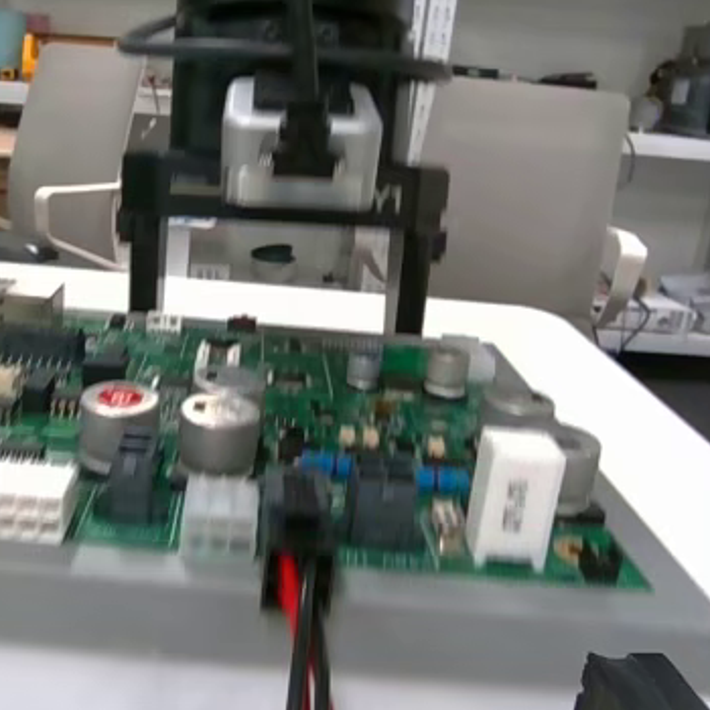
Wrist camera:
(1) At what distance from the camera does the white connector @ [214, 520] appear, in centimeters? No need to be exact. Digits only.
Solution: 15
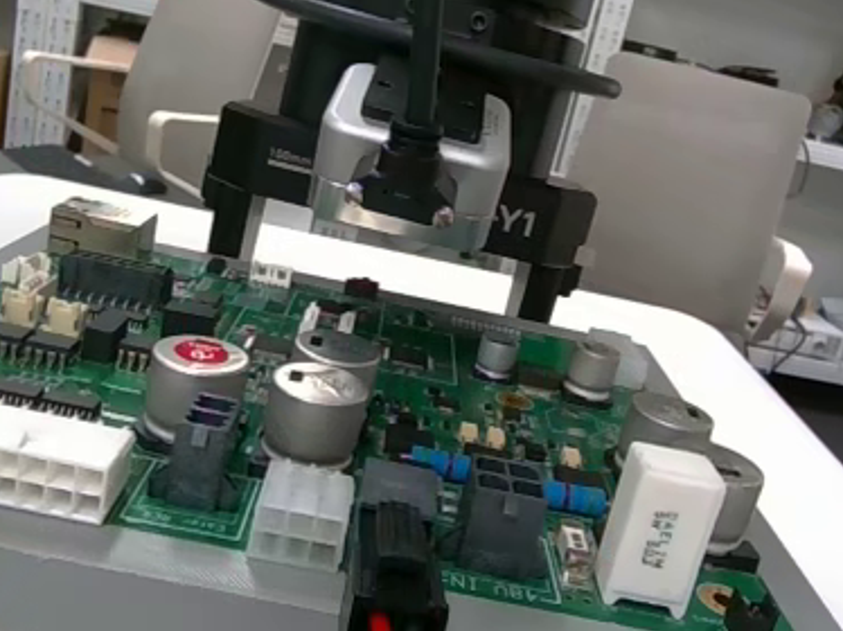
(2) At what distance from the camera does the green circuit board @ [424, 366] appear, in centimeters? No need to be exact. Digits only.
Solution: 22
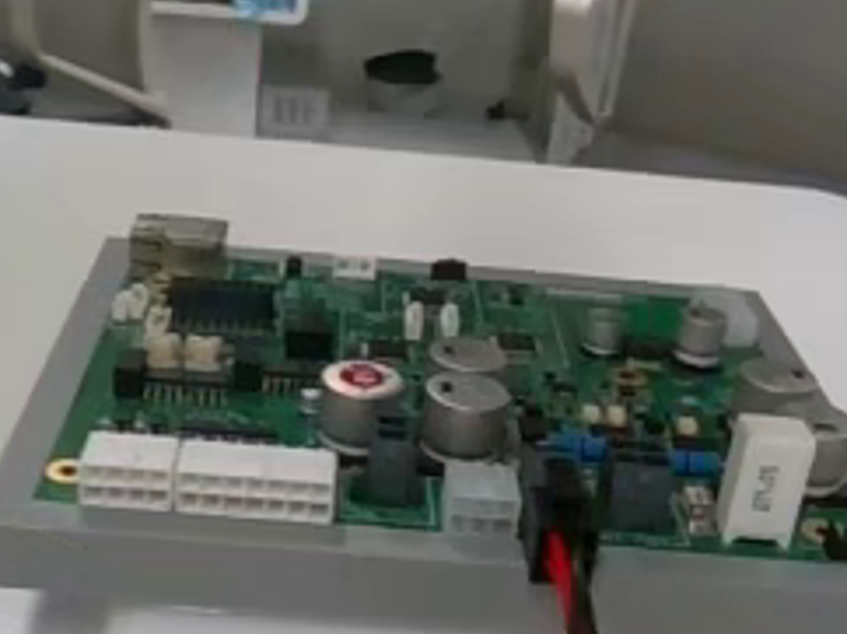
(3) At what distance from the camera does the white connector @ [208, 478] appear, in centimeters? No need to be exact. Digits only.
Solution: 27
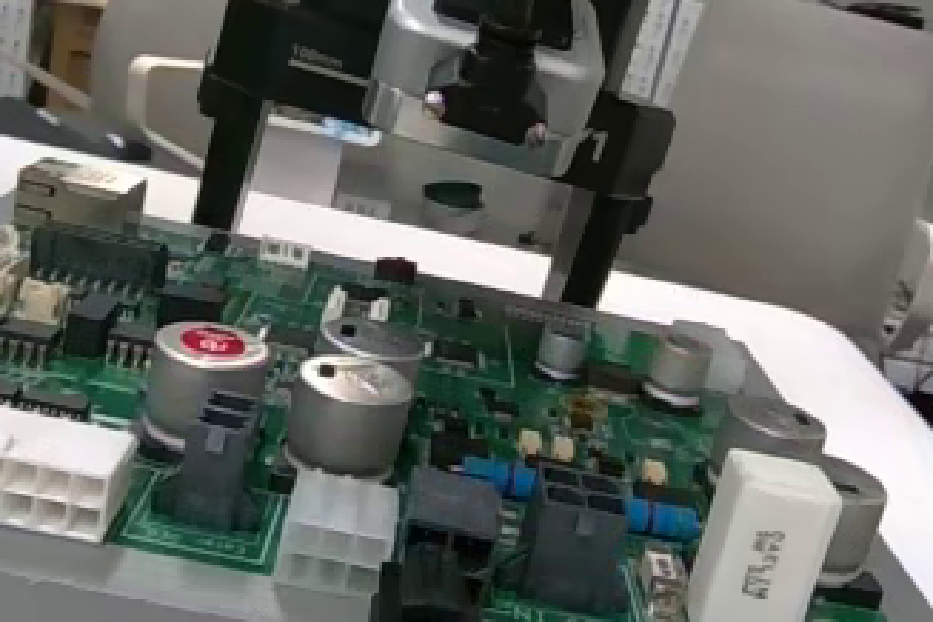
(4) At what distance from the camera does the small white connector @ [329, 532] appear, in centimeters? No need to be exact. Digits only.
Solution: 14
